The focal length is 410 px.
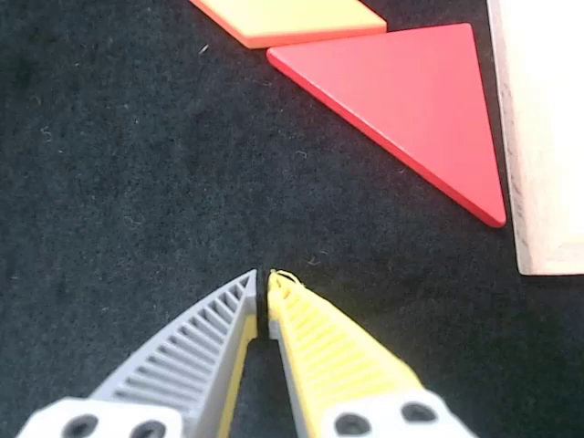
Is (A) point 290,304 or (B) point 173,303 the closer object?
(A) point 290,304

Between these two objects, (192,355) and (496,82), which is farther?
(496,82)

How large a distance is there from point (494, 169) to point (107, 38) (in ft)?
0.464

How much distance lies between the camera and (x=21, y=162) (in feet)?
0.486

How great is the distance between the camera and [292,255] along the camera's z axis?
0.138m

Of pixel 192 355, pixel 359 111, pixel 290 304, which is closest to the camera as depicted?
pixel 192 355

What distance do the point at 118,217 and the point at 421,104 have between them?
0.355 ft

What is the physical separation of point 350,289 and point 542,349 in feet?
0.202

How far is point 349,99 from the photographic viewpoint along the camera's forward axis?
13.6 centimetres

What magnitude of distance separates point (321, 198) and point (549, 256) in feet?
0.241

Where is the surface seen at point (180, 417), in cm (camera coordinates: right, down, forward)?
(-1.7, 3.5, 7.1)

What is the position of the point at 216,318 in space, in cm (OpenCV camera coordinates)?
(-1.7, 2.6, 10.5)

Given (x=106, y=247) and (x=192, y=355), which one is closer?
(x=192, y=355)

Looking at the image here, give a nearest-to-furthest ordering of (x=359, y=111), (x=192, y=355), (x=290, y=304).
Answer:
1. (x=192, y=355)
2. (x=290, y=304)
3. (x=359, y=111)

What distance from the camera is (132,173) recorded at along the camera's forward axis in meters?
0.145

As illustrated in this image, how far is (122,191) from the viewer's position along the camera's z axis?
0.474 ft

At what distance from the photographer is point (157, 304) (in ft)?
0.456

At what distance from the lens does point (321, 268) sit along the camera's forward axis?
0.137 meters

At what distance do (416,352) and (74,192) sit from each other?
12.7cm

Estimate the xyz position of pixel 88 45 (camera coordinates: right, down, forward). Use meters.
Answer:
(-0.071, -0.062, 0.153)

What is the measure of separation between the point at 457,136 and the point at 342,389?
0.089m

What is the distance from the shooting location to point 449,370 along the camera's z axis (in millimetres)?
131

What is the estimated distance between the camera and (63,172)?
0.147 m
